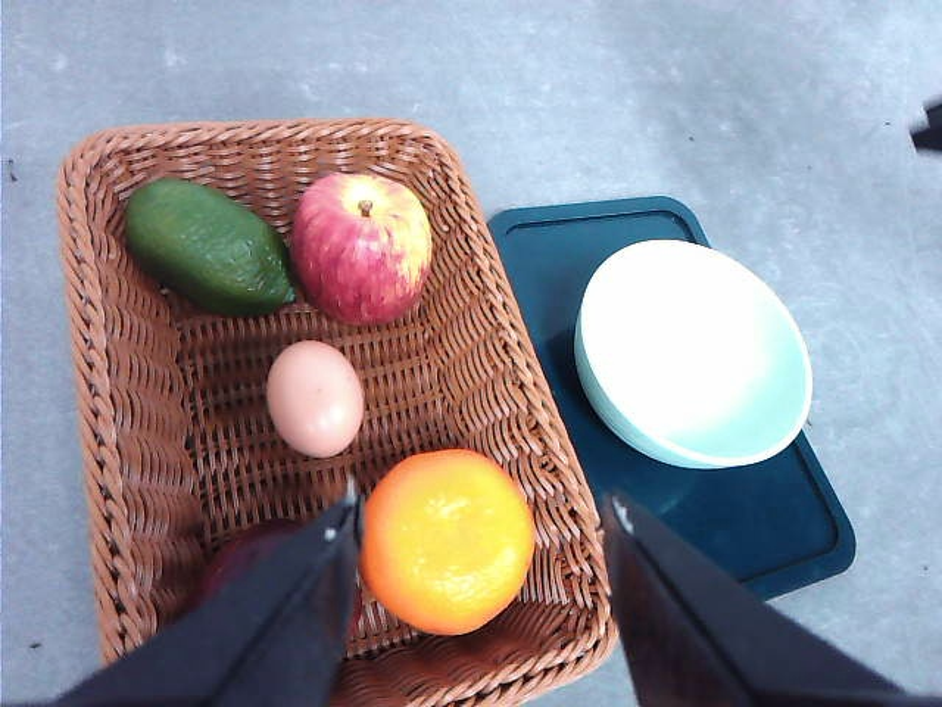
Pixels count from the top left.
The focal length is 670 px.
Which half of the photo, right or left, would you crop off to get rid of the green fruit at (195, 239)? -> left
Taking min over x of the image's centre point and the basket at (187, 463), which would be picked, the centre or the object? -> the object
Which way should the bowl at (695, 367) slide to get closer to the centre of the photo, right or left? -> left
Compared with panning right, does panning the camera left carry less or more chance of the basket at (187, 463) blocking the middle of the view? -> more
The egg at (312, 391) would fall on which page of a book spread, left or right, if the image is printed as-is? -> left
